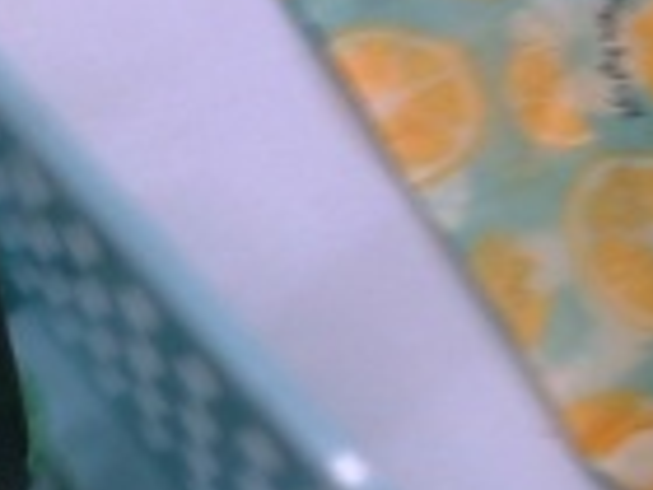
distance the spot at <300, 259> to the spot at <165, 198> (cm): 4
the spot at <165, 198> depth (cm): 25
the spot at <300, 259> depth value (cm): 24
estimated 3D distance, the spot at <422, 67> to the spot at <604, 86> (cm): 5
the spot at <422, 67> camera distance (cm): 27
